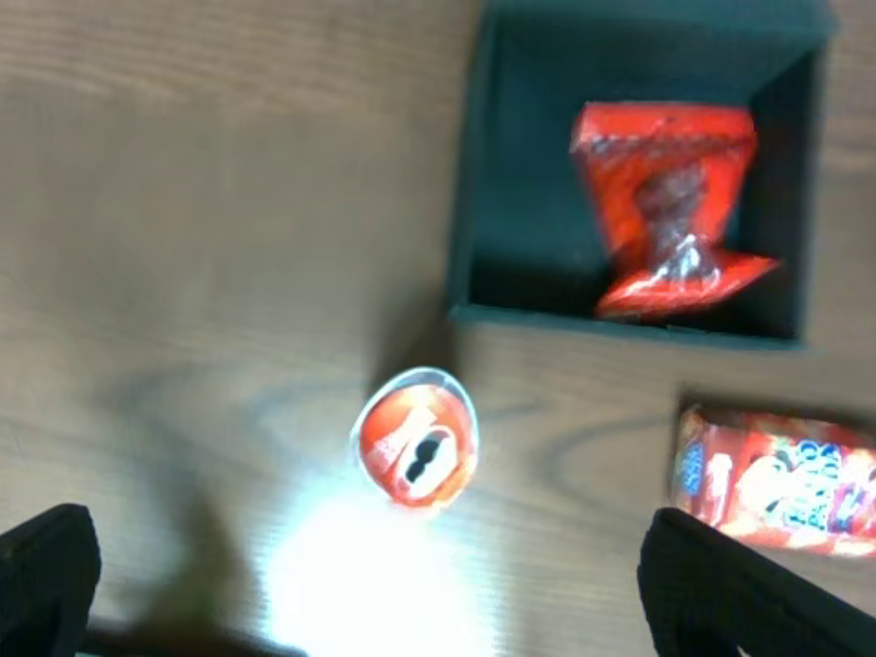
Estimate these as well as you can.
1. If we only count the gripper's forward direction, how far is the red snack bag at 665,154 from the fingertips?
31.5 centimetres
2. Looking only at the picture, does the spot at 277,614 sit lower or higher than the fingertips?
lower
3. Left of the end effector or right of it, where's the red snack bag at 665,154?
right
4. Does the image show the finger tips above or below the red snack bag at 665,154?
below
